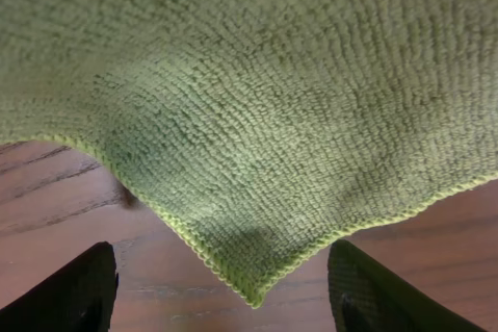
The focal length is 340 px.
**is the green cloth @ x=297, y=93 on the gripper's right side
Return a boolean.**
true

